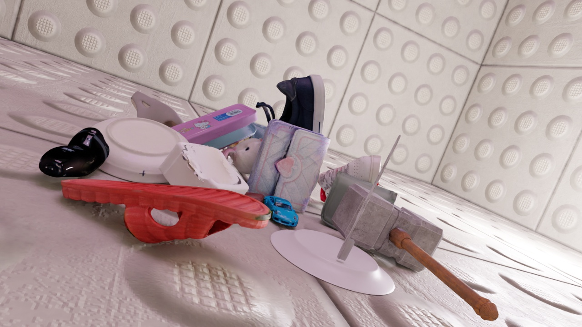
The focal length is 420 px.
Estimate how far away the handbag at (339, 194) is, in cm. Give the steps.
Opposite edges: (334, 180), (394, 203)
Actual size across the view ≈ 12.4 cm
Apparent size = √((394 - 334)² + (203 - 180)²) = 64 px
Distance from the camera = focal length × actual size / apparent size = 420 × 12.4 / 64 = 81.4 cm
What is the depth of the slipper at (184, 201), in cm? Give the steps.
Opposite edges: (62, 195), (270, 211)
Actual size across the view ≈ 22.9 cm
Apparent size = √((270 - 62)² + (211 - 195)²) = 209 px
Distance from the camera = focal length × actual size / apparent size = 420 × 22.9 / 209 = 46.0 cm
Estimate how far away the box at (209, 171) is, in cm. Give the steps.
Opposite edges: (159, 168), (244, 179)
Actual size across the view ≈ 12.7 cm
Apparent size = √((244 - 159)² + (179 - 168)²) = 86 px
Distance from the camera = focal length × actual size / apparent size = 420 × 12.7 / 86 = 62.0 cm
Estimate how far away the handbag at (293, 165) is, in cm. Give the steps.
Opposite edges: (323, 135), (296, 211)
Actual size across the view ≈ 15.7 cm
Apparent size = √((323 - 296)² + (211 - 135)²) = 81 px
Distance from the camera = focal length × actual size / apparent size = 420 × 15.7 / 81 = 81.4 cm
